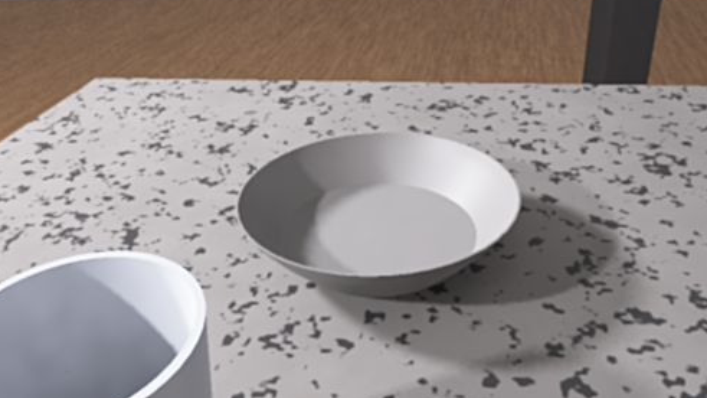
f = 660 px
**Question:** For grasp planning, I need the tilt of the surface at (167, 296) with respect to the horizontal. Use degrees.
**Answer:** 85

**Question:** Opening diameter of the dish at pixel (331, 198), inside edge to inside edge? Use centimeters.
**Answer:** 14

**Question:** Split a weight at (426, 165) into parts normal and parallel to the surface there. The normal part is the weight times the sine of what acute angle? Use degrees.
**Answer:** 39

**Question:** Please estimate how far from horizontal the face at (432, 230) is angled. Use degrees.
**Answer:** 0

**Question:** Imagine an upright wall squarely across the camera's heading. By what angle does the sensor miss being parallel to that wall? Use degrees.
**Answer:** 30

